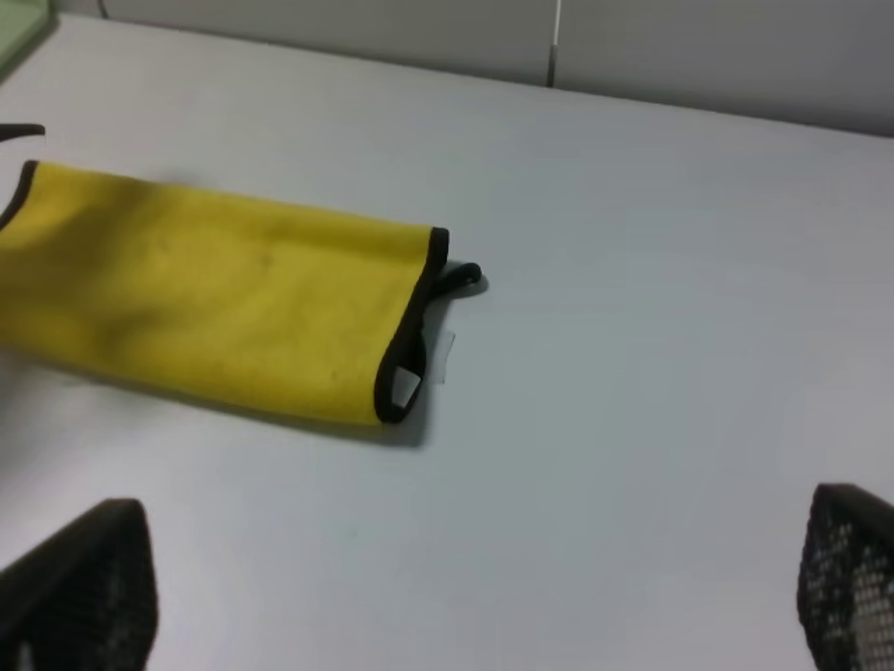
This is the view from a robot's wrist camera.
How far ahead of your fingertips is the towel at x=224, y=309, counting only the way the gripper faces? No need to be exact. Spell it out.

Thirty-eight centimetres.

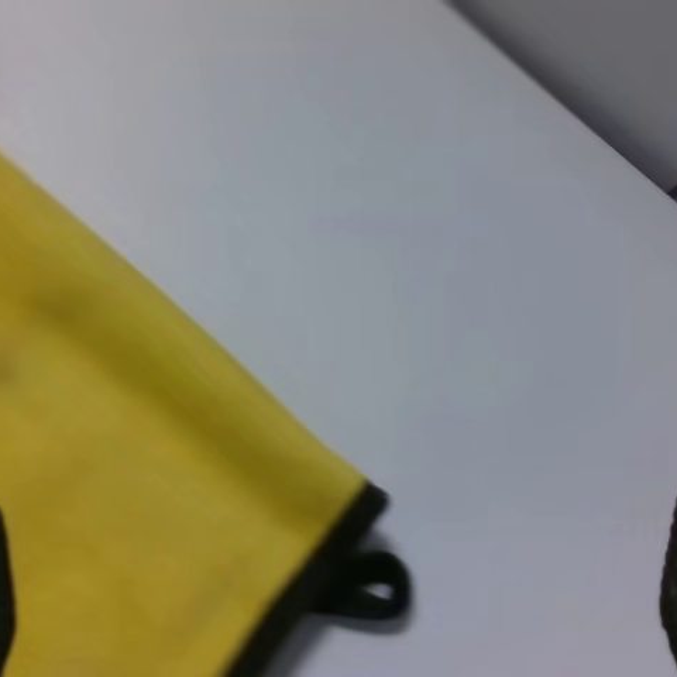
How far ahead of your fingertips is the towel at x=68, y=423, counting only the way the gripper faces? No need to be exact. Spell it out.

Twelve centimetres.

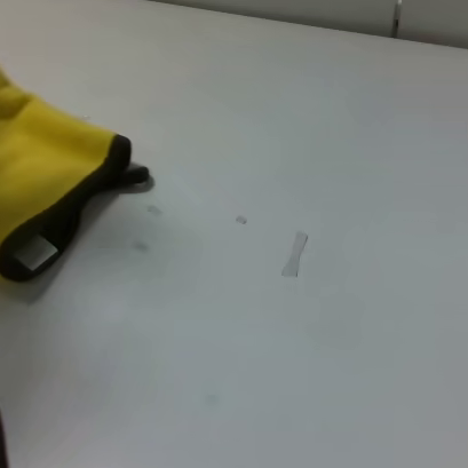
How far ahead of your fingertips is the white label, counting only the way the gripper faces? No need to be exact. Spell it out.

Thirty-four centimetres.

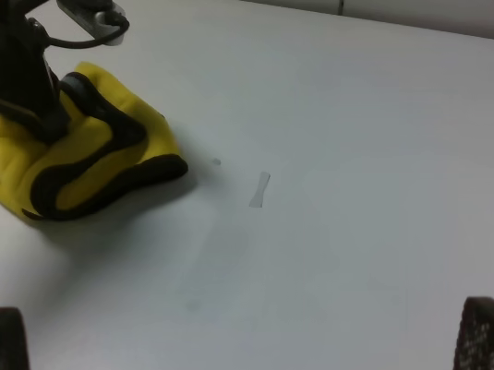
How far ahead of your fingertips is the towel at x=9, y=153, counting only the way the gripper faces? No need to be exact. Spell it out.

Thirty-one centimetres.

